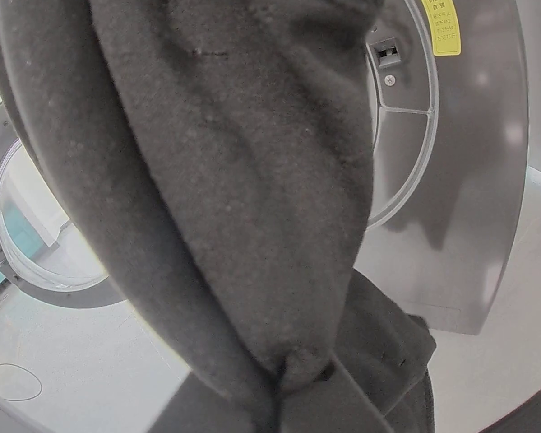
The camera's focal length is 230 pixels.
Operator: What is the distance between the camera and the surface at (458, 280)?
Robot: 248 mm
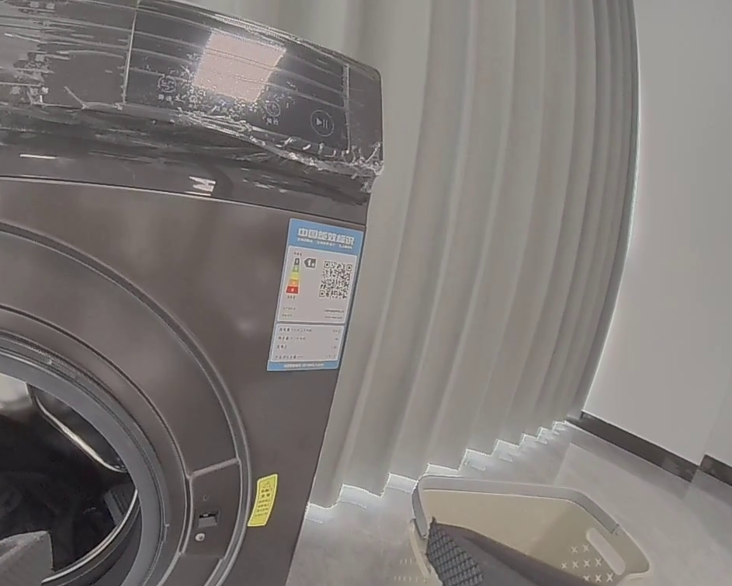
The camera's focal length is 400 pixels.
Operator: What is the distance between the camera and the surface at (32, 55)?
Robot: 146 mm
